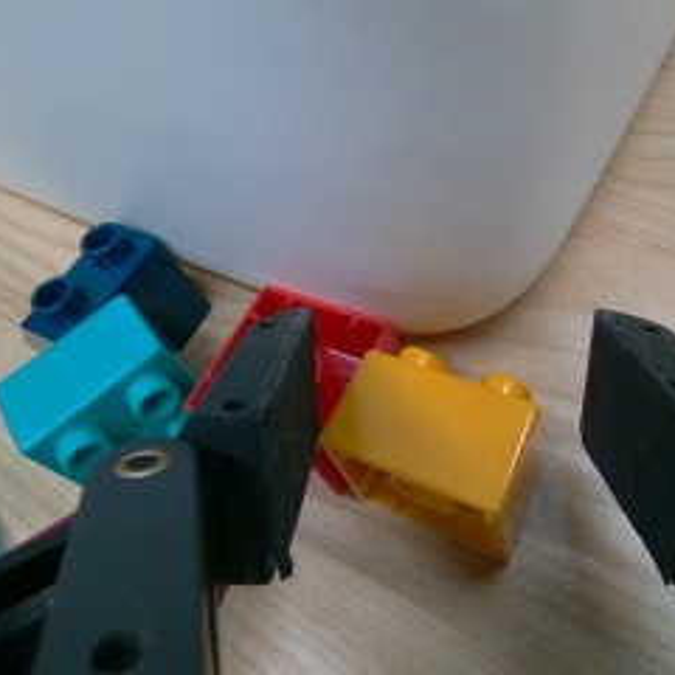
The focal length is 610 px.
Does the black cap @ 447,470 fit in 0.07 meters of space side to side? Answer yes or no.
no black cap in view
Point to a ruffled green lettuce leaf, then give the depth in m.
not in view
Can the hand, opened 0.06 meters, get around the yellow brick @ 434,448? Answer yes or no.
yes
